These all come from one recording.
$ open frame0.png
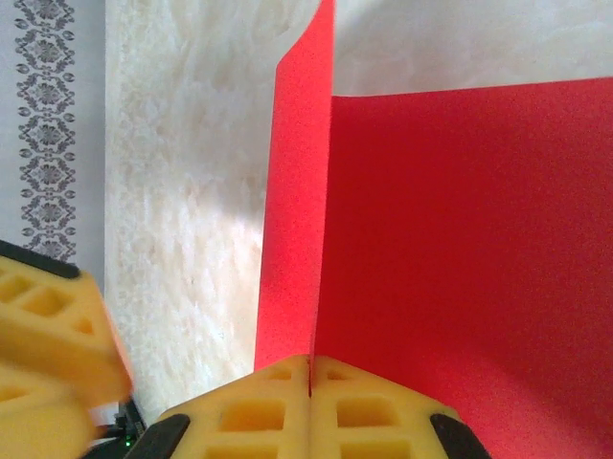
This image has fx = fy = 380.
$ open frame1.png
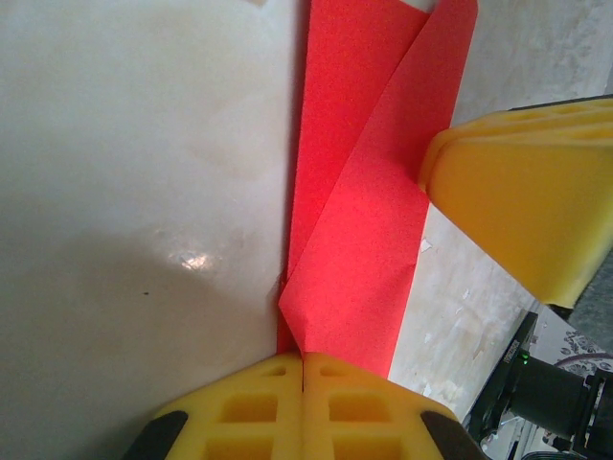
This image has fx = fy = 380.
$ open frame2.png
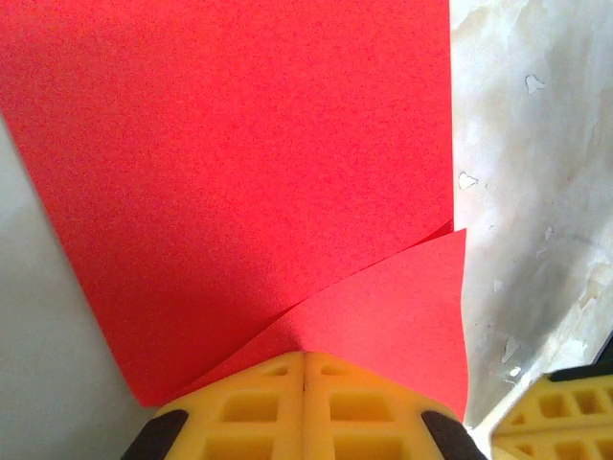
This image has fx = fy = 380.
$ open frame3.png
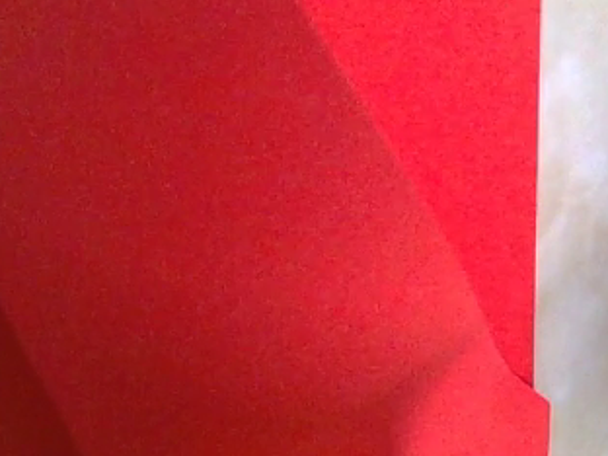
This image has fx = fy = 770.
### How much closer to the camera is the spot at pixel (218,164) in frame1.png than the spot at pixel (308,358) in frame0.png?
0.025 m

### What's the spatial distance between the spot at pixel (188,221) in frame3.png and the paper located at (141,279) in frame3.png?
approx. 0.006 m

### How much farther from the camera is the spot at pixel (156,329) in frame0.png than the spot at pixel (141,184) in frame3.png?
0.300 m

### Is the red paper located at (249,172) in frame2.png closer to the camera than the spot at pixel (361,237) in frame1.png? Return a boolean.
true

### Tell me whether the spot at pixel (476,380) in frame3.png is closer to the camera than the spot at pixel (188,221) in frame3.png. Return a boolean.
false

